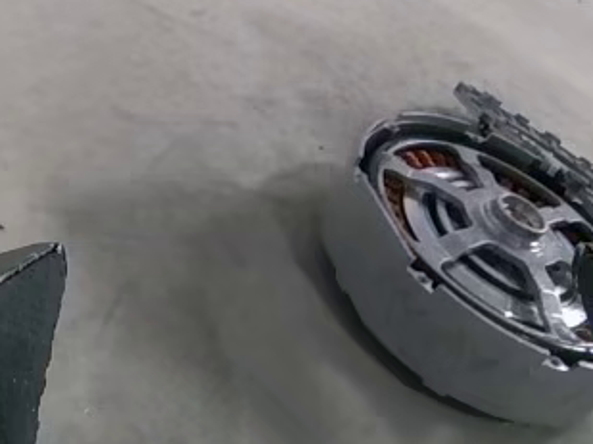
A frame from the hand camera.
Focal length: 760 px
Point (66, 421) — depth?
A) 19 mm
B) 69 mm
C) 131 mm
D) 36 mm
C

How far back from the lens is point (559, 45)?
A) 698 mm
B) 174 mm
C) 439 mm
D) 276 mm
C

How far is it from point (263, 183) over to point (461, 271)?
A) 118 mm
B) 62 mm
B

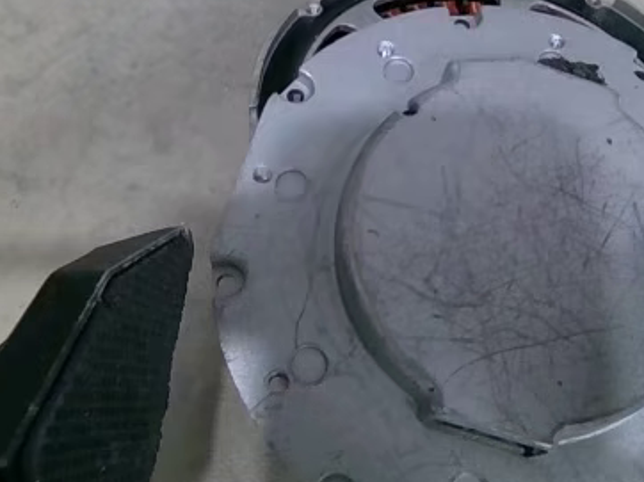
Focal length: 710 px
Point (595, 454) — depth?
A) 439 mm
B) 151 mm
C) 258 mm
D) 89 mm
D

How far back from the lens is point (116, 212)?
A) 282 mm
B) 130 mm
B

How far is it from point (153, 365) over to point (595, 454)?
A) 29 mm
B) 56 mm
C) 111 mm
B

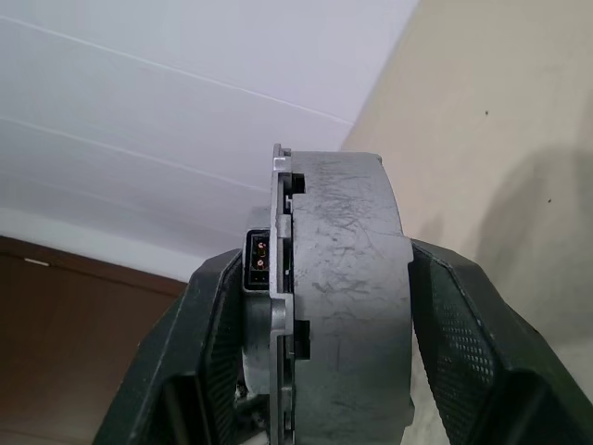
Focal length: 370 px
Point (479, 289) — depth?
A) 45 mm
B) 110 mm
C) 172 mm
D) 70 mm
D

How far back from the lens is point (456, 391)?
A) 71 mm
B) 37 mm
A

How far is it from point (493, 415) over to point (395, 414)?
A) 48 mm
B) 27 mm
B

